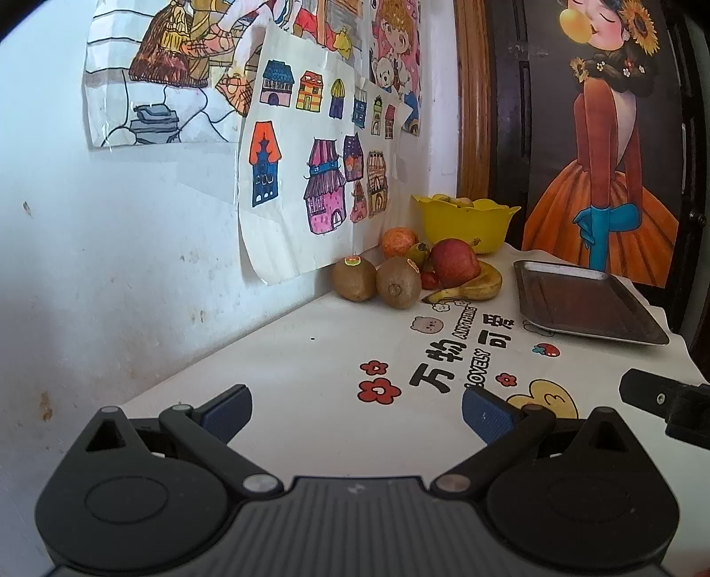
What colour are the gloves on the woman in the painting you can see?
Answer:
Blue
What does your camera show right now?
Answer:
My black gripper is over a white printed table surface with fruit, a bowl and a tray at its far end.
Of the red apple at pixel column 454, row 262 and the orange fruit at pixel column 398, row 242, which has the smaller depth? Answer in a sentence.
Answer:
Comparing the red apple at pixel column 454, row 262 with the orange fruit at pixel column 398, row 242, the nearer to the camera is the red apple.
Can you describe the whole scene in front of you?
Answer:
A white surface with printed flowers and lettering stretches ahead of my gripper, with a group of fruit, a bowl and a dark tray towards the back. Colourful drawings hang on the pale wall to the left. A painting of a woman in an orange dress stands behind the table.
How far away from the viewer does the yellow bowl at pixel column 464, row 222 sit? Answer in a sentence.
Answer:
The camera is separated from the yellow bowl at pixel column 464, row 222 by 556 millimeters.
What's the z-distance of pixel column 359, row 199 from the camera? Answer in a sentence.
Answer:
From the viewpoint of this photo, pixel column 359, row 199 is 423 millimeters away.
